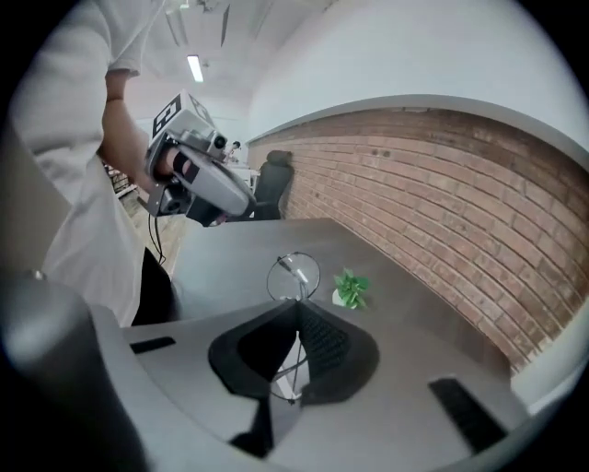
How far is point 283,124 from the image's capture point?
125.9cm

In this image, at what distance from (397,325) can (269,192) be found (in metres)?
1.480

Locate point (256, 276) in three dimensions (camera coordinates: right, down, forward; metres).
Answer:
(-0.116, 0.124, 0.371)

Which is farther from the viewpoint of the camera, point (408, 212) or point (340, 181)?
point (340, 181)

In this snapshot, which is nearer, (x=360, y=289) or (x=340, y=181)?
(x=360, y=289)

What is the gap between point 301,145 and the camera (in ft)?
3.912

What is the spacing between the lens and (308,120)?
3.168 ft

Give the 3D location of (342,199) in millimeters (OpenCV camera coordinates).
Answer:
(279, -200, 824)

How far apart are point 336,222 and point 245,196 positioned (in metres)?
0.781

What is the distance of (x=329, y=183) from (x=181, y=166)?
2.995ft

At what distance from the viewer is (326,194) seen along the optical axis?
958 mm

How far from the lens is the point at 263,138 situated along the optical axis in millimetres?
2325

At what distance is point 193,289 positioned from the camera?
0.285 meters

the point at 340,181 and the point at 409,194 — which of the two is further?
the point at 340,181

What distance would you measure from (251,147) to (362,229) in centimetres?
384.7

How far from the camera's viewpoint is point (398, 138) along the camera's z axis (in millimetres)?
477

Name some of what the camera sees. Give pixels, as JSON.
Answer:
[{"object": "wire-framed glasses", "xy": [295, 274]}]

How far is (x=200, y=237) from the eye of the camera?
0.474 meters
